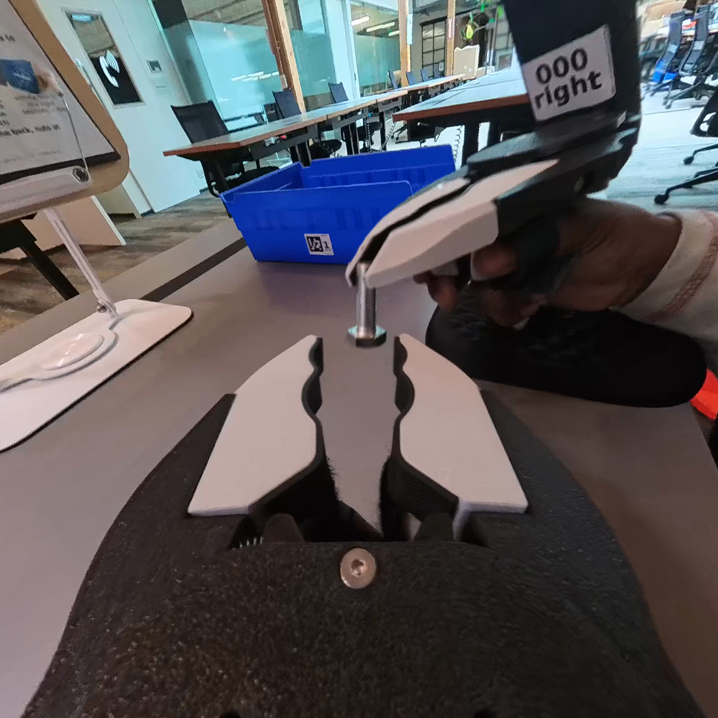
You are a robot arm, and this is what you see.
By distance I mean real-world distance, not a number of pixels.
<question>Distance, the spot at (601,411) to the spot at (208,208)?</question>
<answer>Around 4.94 m</answer>
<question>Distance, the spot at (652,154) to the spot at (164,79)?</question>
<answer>Around 5.98 m</answer>
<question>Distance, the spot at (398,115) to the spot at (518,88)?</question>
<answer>Around 0.61 m</answer>
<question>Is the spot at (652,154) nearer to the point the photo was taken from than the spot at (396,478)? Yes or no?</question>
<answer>No</answer>
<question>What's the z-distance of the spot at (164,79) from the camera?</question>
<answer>Around 4.19 m</answer>
